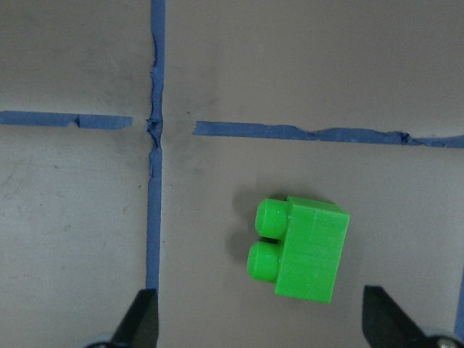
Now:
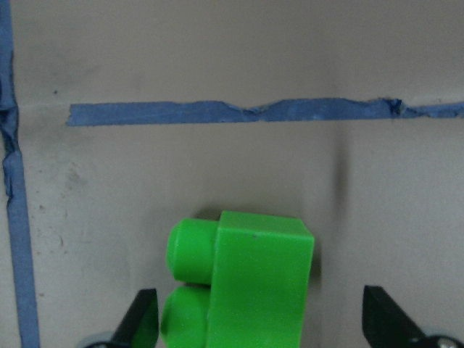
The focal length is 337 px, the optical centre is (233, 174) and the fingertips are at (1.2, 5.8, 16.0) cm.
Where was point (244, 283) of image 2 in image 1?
[305, 239]
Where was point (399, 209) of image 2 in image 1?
[402, 203]
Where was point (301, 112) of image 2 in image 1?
[344, 137]
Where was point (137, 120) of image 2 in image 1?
[238, 134]
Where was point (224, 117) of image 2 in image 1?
[294, 136]
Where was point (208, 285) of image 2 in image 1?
[279, 240]
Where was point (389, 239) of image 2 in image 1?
[393, 221]
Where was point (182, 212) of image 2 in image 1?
[261, 194]
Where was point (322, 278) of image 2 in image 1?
[348, 242]
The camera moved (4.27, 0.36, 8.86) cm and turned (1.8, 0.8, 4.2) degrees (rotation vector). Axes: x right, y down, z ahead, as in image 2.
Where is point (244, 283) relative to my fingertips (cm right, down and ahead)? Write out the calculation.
In image 1: (305, 239)
Lens distortion: small
Corrected for the turn = (305, 239) rotated by (-1.8, -0.8, -4.2) degrees = (306, 245)
Parallax in x = 306 - 244 = 62 px
Pixels from centre = 306 - 233 = 73 px
Depth = (focal length × move right - pixels from centre × move ahead) / parallax = (337 × 4.27 - 73 × 8.86) / 62 = (1438.99 - 646.78) / 62 = 792.21 / 62 = 12.8 cm
Right of the camera = (x - centre x) × depth / focal length = (244 - 233) × 12.8 / 337 = 0.4 cm
Down from the camera = (y - centre y) × depth / focal length = (283 - 174) × 12.8 / 337 = 4.1 cm
Offset = (right, down, depth) - fingertips = (0.4, 4.1, 12.8) - (1.2, 5.8, 16.0) = (-0.8, -1.7, -3.2) cm
Between the fingers? no
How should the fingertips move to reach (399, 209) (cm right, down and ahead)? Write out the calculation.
In image 1: (402, 203)
Lens distortion: small
Corrected for the turn = (402, 203) rotated by (-1.8, -0.8, -4.2) degrees = (399, 201)
Parallax in y = 201 - 209 = -8 px, too small to triangulate
Estimated depth ≈ 15.9 cm
Right of the camera = (x - centre x) × depth / focal length = (399 - 233) × 15.9 / 337 = 7.8 cm
Down from the camera = (y - centre y) × depth / focal length = (209 - 174) × 15.9 / 337 = 1.7 cm
Offset = (right, down, depth) - fingertips = (7.8, 1.7, 15.9) - (1.2, 5.8, 16.0) = (6.6, -4.1, -0.1) cm
Between the fingers? no
